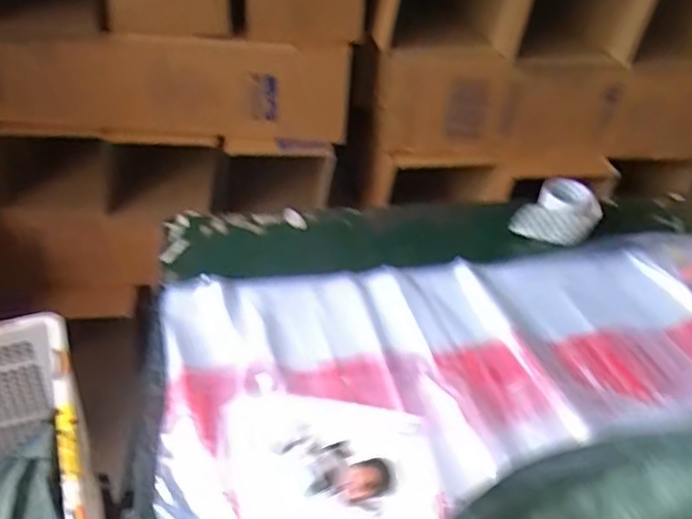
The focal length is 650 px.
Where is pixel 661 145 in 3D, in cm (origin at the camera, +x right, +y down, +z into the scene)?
(63.8, -23.0, 130.8)

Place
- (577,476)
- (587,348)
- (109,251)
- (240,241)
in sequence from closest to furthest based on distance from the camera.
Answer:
(577,476) < (587,348) < (240,241) < (109,251)

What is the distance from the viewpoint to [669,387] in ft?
2.652

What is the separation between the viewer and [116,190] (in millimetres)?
1325

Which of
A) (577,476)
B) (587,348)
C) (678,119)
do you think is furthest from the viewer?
(678,119)

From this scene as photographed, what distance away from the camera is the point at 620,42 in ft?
3.739

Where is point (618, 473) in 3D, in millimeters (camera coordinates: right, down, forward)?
(217, 170, 514)

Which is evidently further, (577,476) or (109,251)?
(109,251)

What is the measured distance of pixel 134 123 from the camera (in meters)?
1.167

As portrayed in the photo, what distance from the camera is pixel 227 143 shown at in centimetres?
124.4

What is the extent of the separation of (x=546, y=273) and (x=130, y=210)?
865 millimetres

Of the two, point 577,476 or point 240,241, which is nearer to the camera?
point 577,476

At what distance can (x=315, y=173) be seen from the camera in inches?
53.69

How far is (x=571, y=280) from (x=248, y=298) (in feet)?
1.627

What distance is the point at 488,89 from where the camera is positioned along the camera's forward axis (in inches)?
48.04

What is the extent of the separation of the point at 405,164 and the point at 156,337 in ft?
2.195

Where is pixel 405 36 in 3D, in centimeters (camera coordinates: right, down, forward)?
(10.7, -39.7, 115.0)

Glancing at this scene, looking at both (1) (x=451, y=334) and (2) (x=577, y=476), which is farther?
(1) (x=451, y=334)

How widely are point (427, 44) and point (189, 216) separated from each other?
20.77 inches

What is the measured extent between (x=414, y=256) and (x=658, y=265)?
389 millimetres

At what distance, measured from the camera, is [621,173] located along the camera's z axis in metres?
1.326

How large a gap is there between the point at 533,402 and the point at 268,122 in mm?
725

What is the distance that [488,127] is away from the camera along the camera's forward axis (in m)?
1.275
